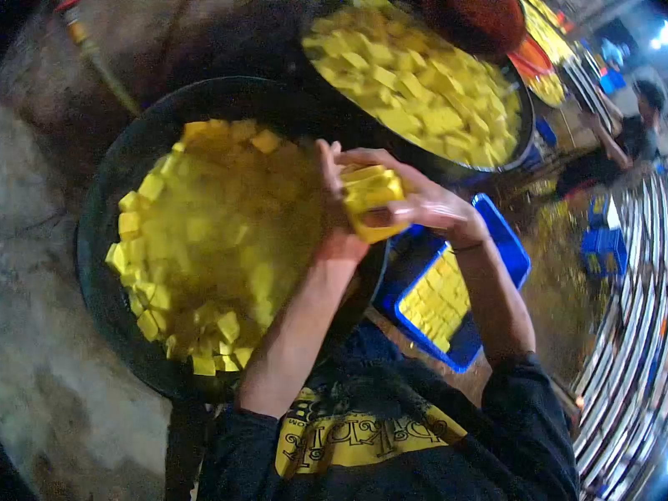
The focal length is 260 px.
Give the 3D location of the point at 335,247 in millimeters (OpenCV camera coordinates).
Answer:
(1, -3, 272)

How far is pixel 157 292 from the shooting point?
43.9 cm

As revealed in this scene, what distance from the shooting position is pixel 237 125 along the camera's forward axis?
491 millimetres

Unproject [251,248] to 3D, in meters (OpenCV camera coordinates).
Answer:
(-0.167, -0.005, 0.501)

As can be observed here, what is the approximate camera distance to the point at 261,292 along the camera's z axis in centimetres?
48.4

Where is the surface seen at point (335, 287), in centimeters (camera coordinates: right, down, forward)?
(0.2, 4.1, 28.5)

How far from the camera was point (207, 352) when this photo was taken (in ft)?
1.444

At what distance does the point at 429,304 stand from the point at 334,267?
2.055 feet

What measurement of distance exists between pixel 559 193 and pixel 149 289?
2.797 m

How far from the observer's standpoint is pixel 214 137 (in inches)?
18.99

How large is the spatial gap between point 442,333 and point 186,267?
0.787m

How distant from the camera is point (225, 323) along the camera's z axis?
44.7cm

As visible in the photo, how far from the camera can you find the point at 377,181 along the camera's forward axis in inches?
9.80

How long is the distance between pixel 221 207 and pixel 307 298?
0.336 m

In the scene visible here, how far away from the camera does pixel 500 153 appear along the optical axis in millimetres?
415

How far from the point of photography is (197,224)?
0.488 m

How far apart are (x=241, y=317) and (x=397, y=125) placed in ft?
1.488
